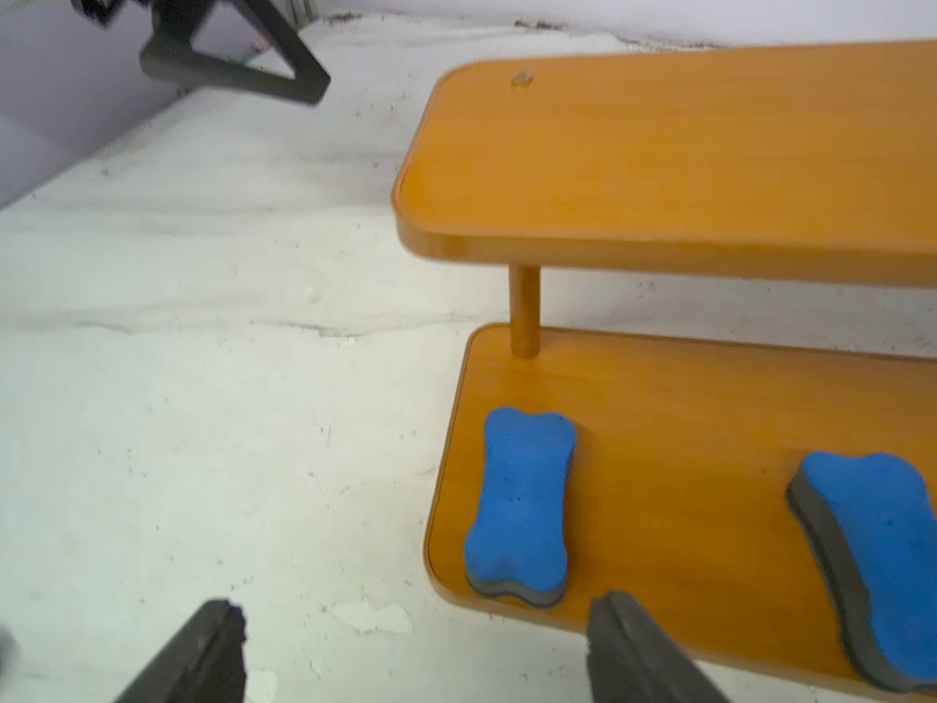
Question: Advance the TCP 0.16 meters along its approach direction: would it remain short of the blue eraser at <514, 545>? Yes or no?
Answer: no

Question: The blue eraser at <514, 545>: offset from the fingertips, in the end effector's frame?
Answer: You'd move 3.6 centimeters right, 7.0 centimeters down and 7.9 centimeters forward.

